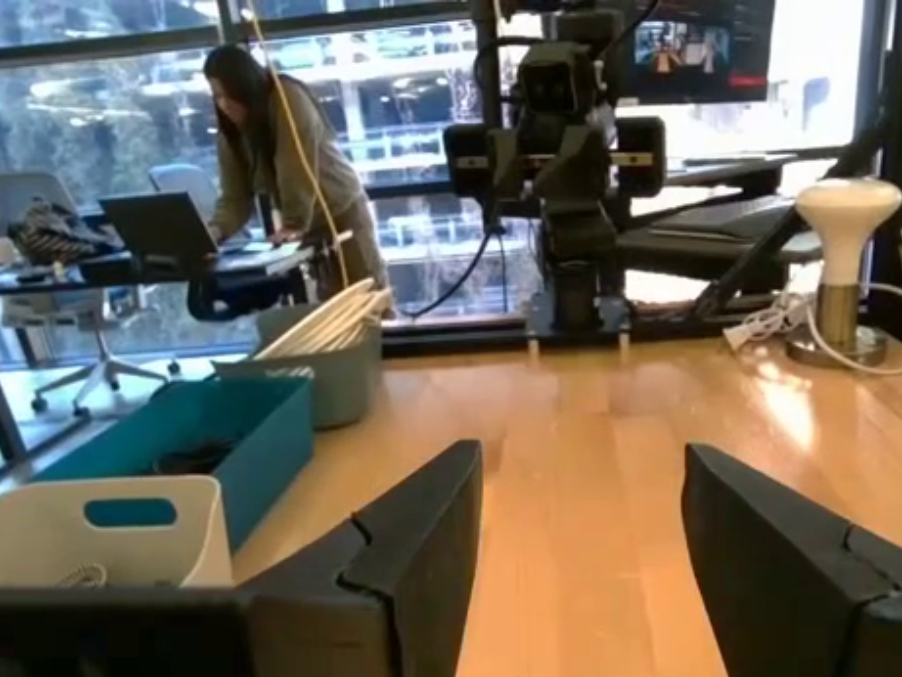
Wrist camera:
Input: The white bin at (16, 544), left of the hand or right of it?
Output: Left.
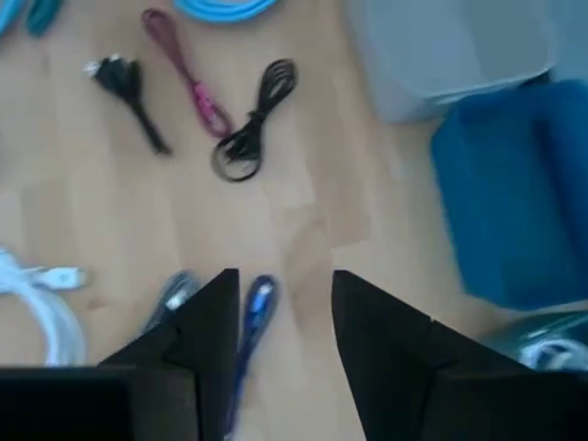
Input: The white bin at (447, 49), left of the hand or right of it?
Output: Right.
